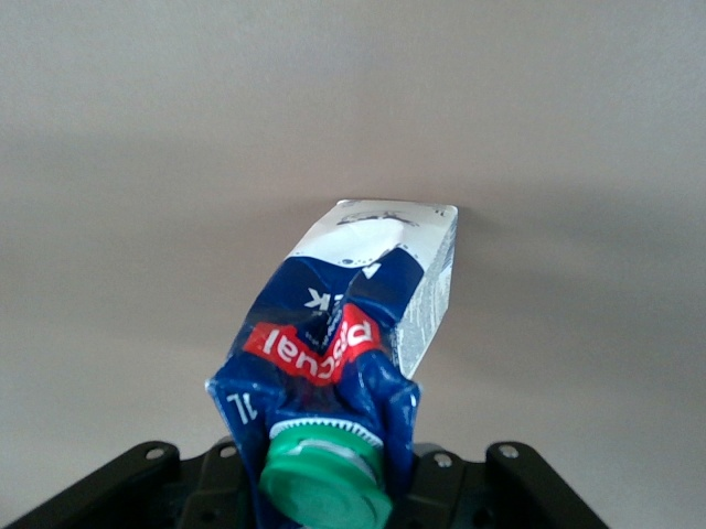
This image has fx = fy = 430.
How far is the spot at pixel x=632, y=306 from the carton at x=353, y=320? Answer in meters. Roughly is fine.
0.26 metres

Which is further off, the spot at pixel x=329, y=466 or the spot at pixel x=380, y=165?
the spot at pixel x=380, y=165

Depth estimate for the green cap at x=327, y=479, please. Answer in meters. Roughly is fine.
0.09 metres

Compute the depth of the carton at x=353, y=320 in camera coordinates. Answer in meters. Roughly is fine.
0.11 metres

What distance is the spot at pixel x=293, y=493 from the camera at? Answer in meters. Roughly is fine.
0.10 metres

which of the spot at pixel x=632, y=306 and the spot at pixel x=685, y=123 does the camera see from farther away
the spot at pixel x=632, y=306

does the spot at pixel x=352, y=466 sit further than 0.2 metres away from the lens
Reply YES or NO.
NO

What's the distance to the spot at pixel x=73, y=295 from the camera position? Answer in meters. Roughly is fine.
0.33 metres

